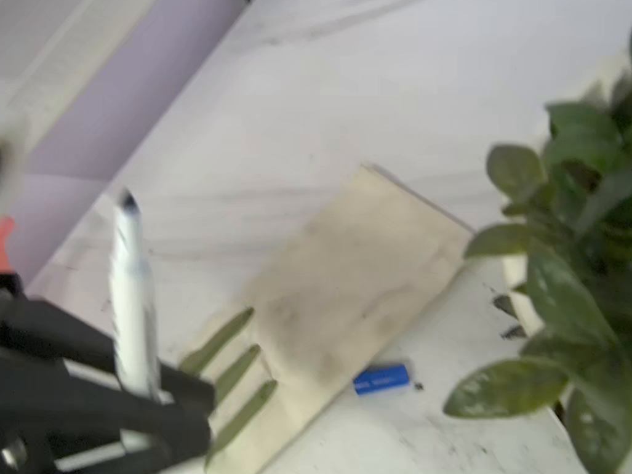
1. which is deeper pixel x=374, y=357 or pixel x=364, y=108
pixel x=364, y=108
2. what depth is the loose blue cap at x=384, y=380 at
Measure in cm.
27.8
3. Which one is less deep in the scene, pixel x=316, y=337 or pixel x=84, y=469?
pixel x=84, y=469
4. Can you measure pixel x=316, y=337 to the pale board at x=341, y=306 in cm?
2.8
5. Tell me which of pixel x=351, y=355 and pixel x=210, y=28 sits nearer to the lens.
pixel x=351, y=355
6. What's the camera depth reading for the pale board at x=341, y=306 in cm?
31.2
7. Guess how far pixel x=559, y=32 is from the lens. Measure in cm.
39.0
8. How much is the distance from the loose blue cap at x=384, y=380 to pixel x=559, y=32 in cm?
30.0
